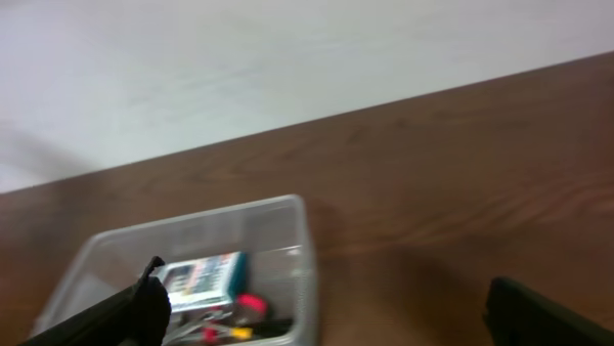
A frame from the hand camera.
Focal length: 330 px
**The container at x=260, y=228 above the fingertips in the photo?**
yes

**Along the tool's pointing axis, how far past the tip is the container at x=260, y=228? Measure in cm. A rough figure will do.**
32 cm

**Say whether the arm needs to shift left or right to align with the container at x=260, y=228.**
left

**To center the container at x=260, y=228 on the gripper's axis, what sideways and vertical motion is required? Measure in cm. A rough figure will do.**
left: 9 cm; down: 18 cm

